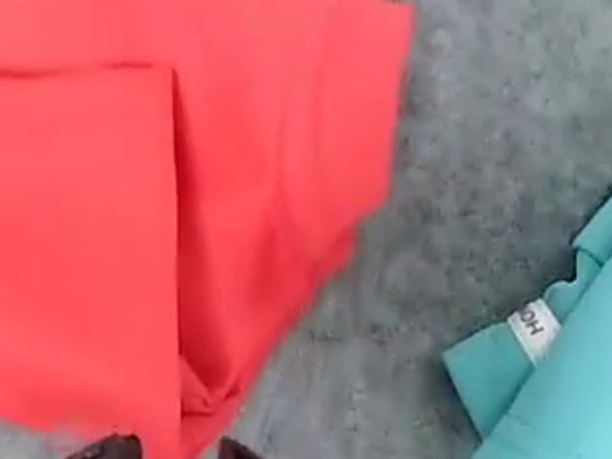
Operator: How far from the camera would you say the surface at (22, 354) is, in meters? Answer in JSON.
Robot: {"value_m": 0.174}
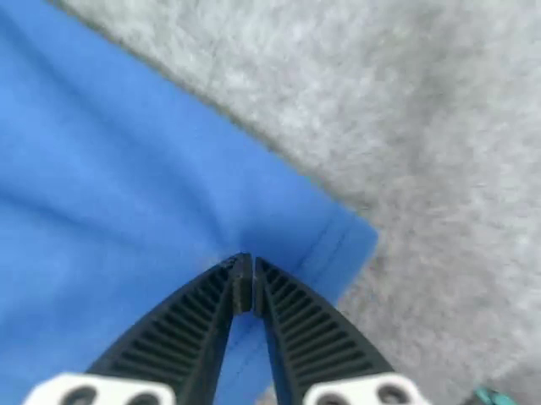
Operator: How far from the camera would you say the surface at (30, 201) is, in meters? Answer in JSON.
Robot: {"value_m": 0.124}
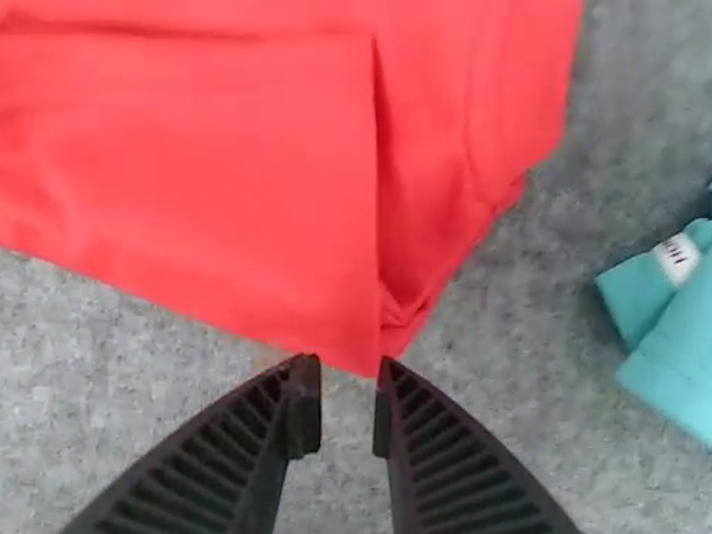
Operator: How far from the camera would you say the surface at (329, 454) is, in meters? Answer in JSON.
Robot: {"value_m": 0.199}
